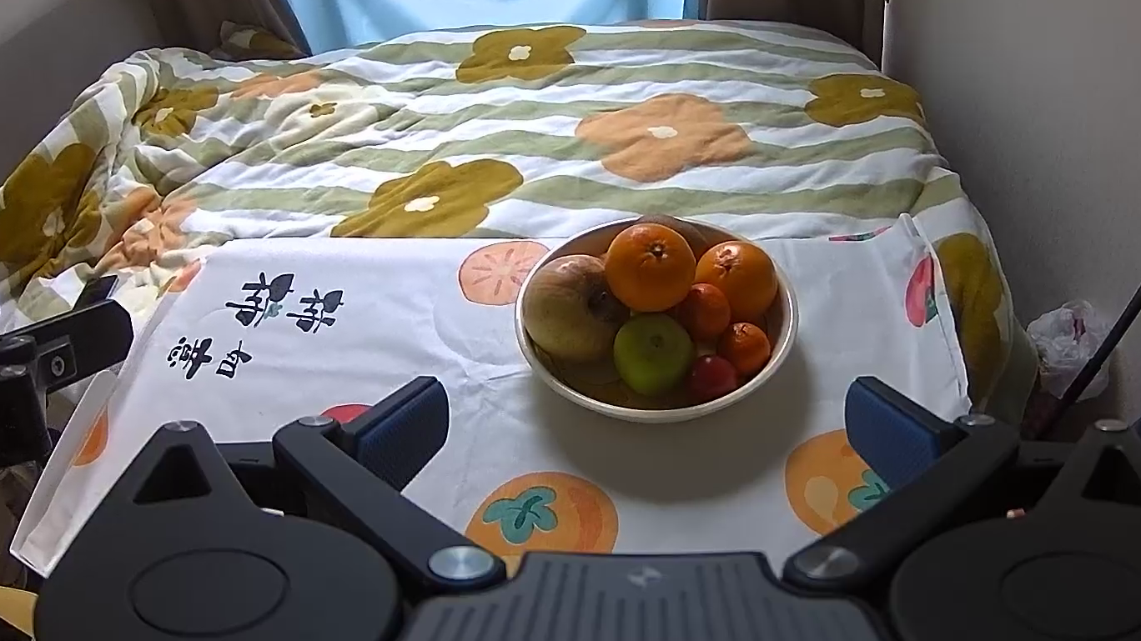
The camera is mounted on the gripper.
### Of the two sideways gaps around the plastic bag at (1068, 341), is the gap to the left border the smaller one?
No

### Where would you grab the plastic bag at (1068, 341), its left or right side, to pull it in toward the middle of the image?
Left

